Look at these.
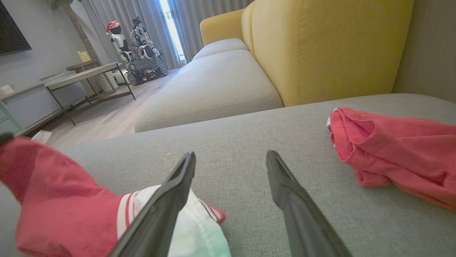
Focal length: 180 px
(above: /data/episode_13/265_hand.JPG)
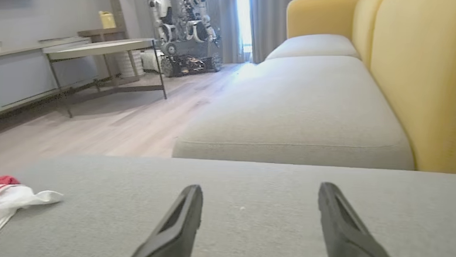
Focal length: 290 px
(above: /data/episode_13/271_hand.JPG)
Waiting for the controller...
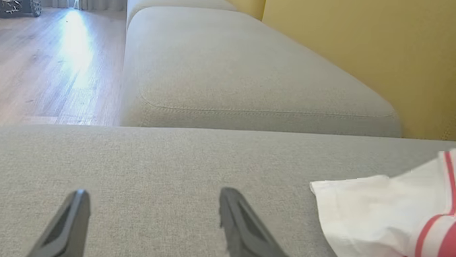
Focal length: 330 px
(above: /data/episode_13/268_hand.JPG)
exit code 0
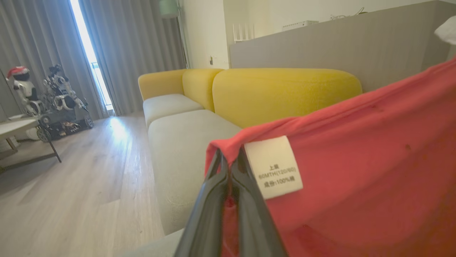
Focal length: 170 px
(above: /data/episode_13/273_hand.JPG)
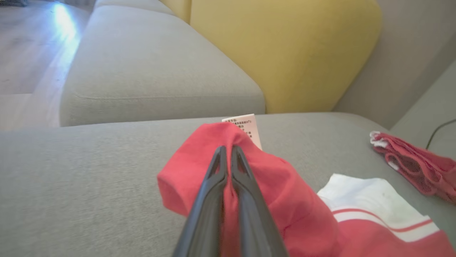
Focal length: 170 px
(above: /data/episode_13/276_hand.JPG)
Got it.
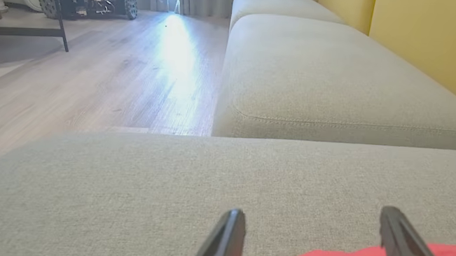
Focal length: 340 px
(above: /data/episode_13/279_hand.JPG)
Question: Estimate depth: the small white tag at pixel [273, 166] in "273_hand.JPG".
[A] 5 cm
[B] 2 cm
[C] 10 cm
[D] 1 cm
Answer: [C] 10 cm

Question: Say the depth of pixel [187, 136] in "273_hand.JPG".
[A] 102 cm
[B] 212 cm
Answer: [A] 102 cm

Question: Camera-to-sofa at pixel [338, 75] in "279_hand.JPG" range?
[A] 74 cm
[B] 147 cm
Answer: [A] 74 cm

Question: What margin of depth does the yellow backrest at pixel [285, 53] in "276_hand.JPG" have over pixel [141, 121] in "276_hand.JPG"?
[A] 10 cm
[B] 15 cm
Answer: [B] 15 cm

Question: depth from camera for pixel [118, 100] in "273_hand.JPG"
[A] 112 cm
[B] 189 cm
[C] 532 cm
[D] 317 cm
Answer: [D] 317 cm

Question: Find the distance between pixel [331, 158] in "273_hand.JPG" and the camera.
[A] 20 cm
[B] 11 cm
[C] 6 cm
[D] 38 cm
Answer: [B] 11 cm

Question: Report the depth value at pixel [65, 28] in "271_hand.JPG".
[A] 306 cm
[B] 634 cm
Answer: [A] 306 cm

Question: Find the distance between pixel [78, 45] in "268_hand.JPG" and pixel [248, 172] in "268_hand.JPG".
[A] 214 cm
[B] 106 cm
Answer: [A] 214 cm

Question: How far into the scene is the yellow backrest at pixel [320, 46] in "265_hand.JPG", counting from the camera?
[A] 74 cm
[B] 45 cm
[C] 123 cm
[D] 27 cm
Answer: [B] 45 cm

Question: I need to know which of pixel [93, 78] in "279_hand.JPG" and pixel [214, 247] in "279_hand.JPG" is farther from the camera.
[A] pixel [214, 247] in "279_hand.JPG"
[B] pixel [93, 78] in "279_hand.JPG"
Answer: [B] pixel [93, 78] in "279_hand.JPG"

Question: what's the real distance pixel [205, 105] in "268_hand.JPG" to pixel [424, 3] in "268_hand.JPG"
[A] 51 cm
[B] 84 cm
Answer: [A] 51 cm

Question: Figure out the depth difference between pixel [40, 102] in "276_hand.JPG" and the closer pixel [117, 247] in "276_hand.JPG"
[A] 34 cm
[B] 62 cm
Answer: [B] 62 cm

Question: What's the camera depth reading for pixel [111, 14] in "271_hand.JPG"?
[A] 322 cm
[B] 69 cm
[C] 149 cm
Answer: [A] 322 cm

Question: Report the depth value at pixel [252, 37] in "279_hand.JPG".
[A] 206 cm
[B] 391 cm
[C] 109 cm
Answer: [C] 109 cm

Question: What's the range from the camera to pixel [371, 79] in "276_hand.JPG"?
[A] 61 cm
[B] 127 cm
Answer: [A] 61 cm

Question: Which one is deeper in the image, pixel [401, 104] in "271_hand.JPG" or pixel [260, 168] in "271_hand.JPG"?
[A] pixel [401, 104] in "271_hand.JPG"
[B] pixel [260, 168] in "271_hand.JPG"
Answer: [A] pixel [401, 104] in "271_hand.JPG"

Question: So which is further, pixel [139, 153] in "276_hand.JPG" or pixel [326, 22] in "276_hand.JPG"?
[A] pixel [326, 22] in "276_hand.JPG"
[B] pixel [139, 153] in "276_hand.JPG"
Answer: [A] pixel [326, 22] in "276_hand.JPG"

